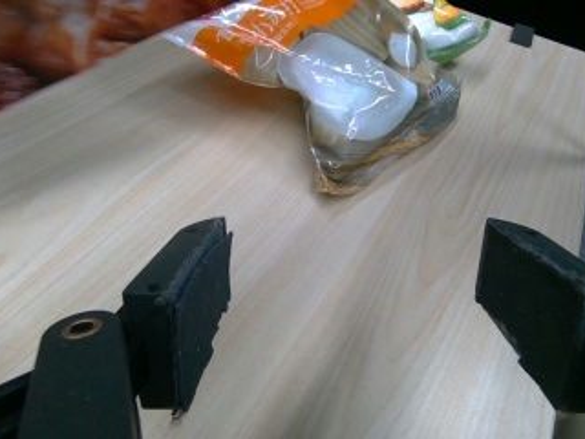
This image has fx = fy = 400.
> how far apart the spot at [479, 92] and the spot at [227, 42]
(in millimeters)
About 202 millimeters, straight-line.
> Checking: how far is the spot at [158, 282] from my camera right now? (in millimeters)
Looks like 73 millimeters.
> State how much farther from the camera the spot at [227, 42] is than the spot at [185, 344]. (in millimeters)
It's 162 millimeters deeper.
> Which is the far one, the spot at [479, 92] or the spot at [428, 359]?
I'd go with the spot at [479, 92].
